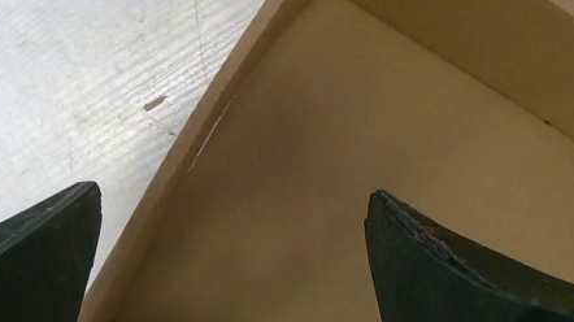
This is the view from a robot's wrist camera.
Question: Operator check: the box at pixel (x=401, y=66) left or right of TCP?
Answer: Right.

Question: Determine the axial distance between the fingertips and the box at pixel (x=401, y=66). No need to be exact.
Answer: 10 cm.

